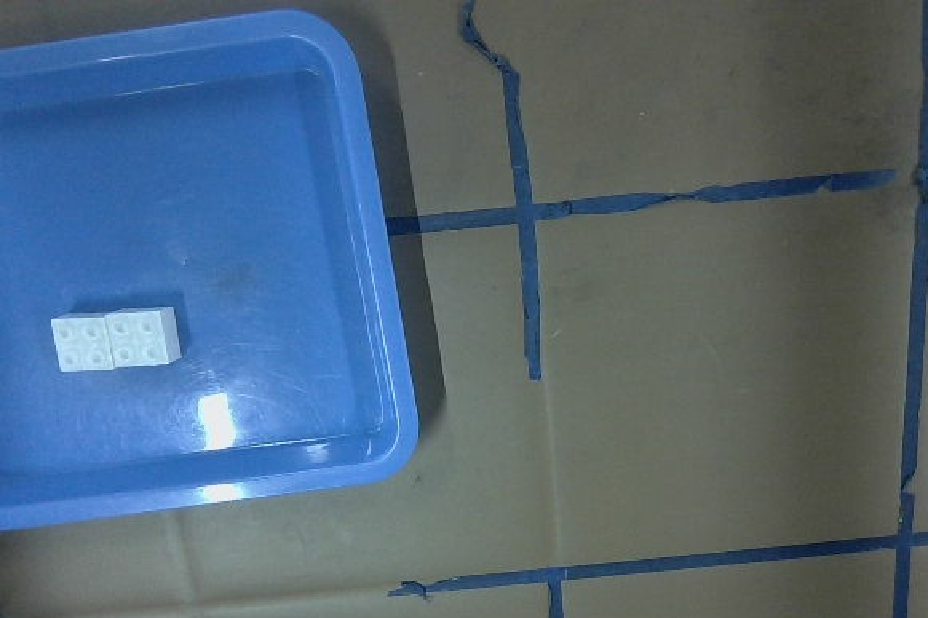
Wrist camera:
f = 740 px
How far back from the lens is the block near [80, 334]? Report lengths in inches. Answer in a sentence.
From the lens, the block near [80, 334] is about 17.1 in away.
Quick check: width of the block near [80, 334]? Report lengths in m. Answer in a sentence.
A gripper closing on the block near [80, 334] needs an opening of about 0.031 m.
